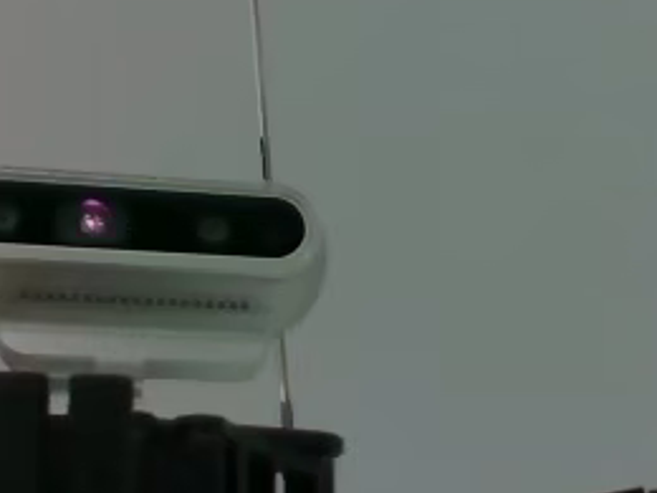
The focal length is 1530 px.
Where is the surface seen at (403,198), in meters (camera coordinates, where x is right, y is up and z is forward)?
(0.036, 0.023, 0.733)

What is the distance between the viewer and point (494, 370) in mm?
752

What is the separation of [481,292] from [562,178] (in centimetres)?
6.9

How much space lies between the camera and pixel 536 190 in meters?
0.741

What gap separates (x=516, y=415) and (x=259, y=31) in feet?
0.746

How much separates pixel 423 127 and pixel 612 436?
18.6 centimetres

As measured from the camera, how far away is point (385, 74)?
28.47 inches

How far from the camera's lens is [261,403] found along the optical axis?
73.5 centimetres

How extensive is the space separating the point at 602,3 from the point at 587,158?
0.075 m

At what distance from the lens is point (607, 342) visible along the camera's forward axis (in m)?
0.758

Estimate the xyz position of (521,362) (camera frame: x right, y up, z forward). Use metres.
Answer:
(0.096, -0.058, 0.754)

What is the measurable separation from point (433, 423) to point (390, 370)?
0.116 feet

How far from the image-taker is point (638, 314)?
2.487ft

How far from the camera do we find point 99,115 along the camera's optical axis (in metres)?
0.709

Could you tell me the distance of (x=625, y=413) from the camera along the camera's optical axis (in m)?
0.765

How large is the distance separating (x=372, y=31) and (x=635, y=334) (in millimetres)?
201

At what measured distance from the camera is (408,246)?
737 millimetres

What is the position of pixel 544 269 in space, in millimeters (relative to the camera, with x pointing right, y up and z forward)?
(106, -11, 748)
